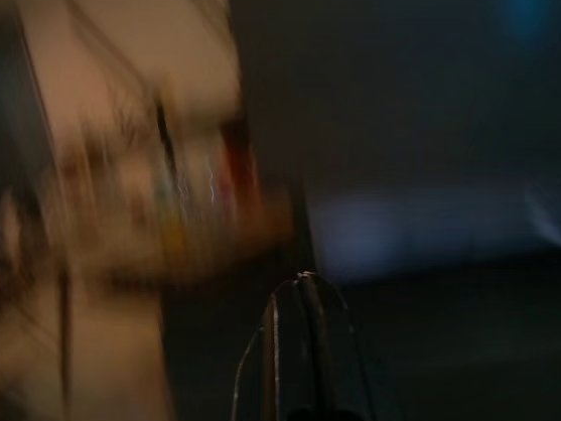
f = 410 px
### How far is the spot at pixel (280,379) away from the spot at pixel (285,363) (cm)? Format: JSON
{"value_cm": 0.3}

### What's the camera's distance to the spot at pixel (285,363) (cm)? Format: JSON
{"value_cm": 8.7}

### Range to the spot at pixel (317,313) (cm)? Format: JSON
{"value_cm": 8.3}

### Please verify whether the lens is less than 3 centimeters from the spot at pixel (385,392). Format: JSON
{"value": false}

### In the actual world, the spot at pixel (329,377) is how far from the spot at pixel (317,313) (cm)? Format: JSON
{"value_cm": 1.3}

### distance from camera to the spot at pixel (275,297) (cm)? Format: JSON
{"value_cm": 9.0}

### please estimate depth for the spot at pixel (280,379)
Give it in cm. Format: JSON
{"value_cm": 8.5}

